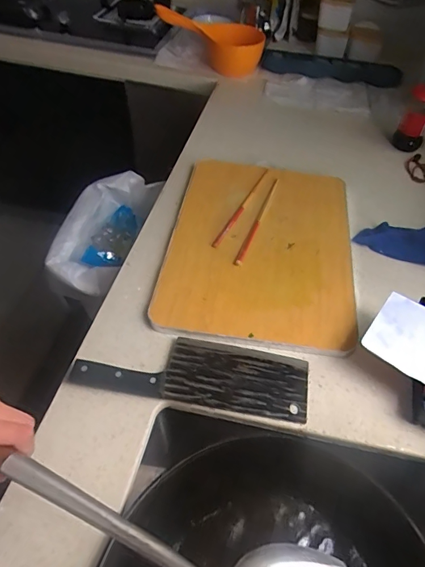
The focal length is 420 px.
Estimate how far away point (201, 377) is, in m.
0.539
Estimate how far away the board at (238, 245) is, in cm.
70.6
